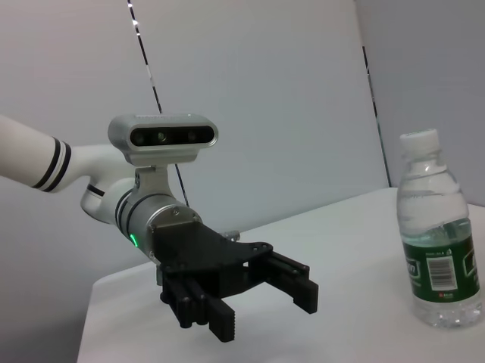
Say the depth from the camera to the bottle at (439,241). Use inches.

15.7

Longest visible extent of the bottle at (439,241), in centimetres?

17.9

